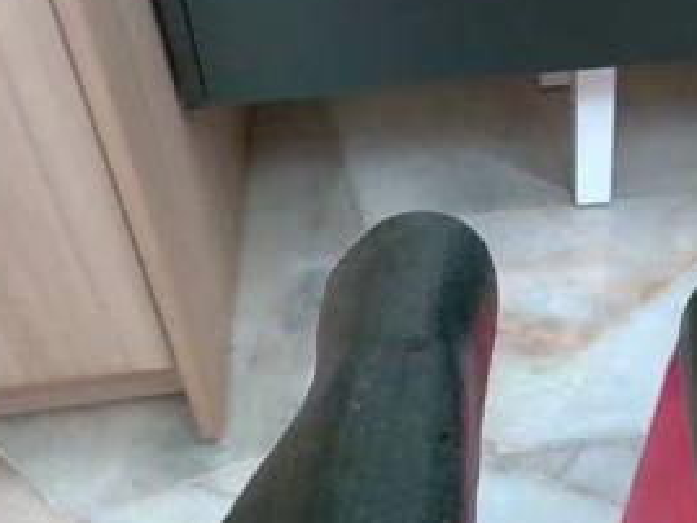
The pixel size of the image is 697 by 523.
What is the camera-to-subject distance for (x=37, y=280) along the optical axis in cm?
75.7

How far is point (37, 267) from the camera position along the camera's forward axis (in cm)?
75.1

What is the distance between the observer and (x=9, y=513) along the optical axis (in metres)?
0.848

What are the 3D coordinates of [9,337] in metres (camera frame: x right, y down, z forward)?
(-0.235, 0.053, 0.791)

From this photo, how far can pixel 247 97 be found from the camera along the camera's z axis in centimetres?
85.2

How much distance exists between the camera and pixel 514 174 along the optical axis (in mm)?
1087

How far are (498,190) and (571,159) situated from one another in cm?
8.9

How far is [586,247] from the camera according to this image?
988 millimetres

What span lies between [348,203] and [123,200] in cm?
39.9

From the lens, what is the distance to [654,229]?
0.995 meters

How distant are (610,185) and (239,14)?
1.438 feet

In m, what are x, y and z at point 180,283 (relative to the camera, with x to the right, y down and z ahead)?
(-0.118, 0.015, 0.790)

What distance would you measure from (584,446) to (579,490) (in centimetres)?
4.3

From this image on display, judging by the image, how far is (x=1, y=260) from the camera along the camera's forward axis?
74.7cm

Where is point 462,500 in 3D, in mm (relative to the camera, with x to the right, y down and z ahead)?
(7, 16, 69)

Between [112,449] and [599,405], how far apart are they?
390 mm

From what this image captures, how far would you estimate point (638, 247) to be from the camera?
979 millimetres

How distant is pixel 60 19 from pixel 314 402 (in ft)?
1.953
